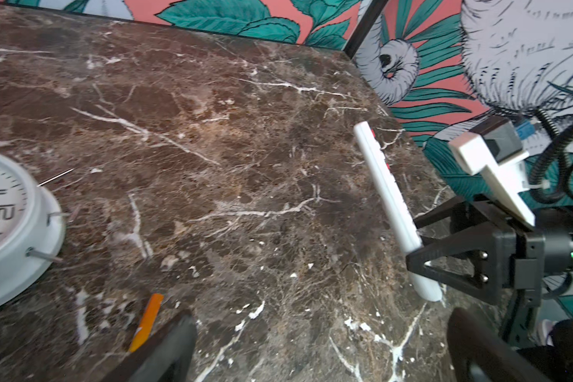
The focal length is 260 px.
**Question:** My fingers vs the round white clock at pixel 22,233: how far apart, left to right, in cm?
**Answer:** 20.9 to the left

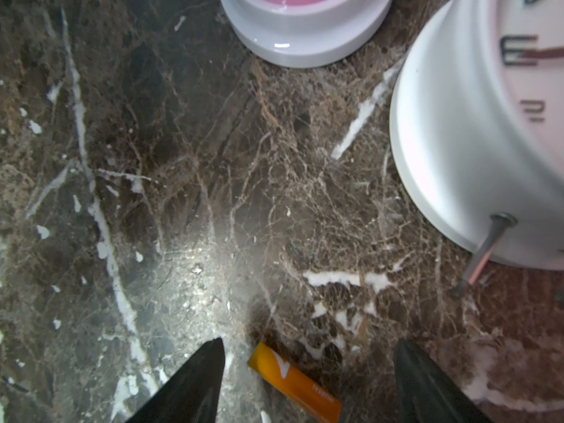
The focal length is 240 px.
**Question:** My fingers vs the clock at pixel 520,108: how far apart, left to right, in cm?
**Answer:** 5.3 to the right

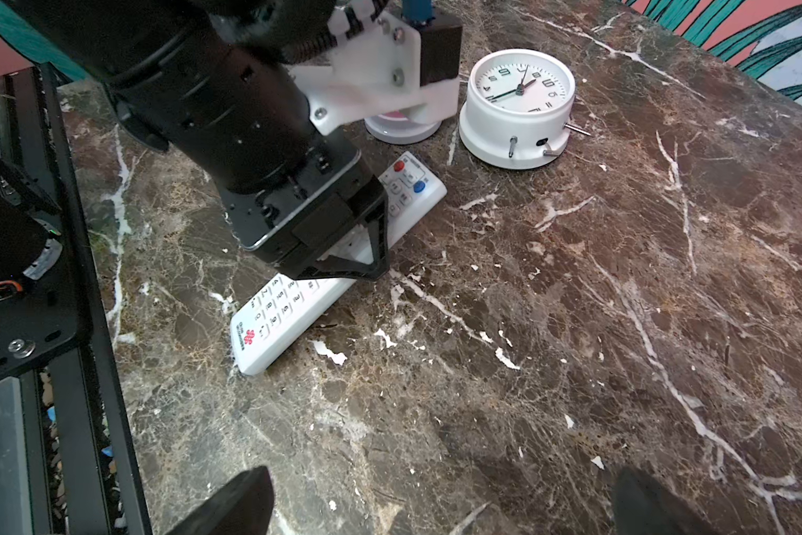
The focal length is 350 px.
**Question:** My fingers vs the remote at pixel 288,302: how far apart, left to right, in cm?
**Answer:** 10.3 to the left

